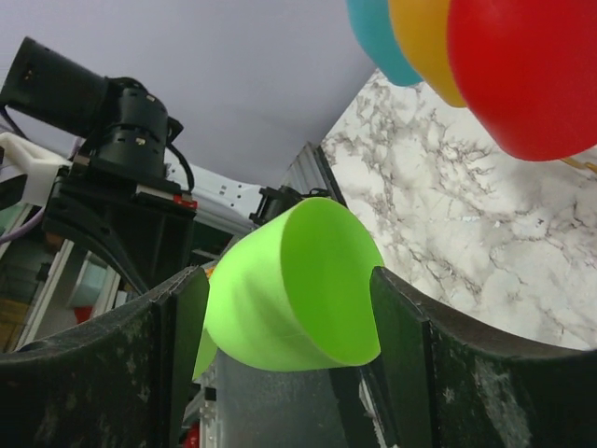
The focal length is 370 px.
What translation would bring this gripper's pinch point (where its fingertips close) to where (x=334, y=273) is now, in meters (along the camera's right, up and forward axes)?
(0.022, -0.004, 0.036)

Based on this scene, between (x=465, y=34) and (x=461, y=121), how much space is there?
0.373m

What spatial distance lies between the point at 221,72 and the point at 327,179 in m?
0.318

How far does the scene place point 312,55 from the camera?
30.50 inches

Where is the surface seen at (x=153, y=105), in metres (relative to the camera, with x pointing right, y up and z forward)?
(-0.136, 0.111, 0.335)

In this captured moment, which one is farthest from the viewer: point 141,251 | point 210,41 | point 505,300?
point 210,41

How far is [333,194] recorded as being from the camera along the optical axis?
73.4 centimetres

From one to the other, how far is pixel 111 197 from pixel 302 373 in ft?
1.521

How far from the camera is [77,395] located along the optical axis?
6.2 centimetres

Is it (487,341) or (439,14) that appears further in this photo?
(439,14)

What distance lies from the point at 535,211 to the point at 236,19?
0.628 meters

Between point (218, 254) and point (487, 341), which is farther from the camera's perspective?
point (218, 254)

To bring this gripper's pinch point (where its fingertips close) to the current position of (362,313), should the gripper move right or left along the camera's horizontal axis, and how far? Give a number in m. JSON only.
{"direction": "right", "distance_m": 0.036}

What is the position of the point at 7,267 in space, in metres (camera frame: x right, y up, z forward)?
(-1.754, -0.243, 2.157)

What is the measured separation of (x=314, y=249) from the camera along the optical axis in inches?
7.16

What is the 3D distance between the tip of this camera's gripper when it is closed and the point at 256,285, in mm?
18

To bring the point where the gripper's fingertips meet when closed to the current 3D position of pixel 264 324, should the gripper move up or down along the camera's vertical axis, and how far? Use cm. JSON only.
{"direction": "down", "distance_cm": 2.2}

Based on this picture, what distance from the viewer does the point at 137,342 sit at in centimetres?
8.4

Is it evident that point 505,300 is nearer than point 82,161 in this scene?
No

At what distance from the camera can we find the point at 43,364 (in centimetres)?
5.4

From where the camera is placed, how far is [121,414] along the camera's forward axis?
0.252 feet

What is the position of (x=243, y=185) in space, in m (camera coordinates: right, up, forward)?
(-0.097, 0.070, 0.617)

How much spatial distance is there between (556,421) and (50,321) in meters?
2.838

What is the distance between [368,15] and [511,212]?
0.872 ft

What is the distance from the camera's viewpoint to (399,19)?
250mm

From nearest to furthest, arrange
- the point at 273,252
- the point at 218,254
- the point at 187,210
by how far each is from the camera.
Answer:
the point at 273,252 < the point at 187,210 < the point at 218,254

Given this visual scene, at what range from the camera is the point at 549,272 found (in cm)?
35.6
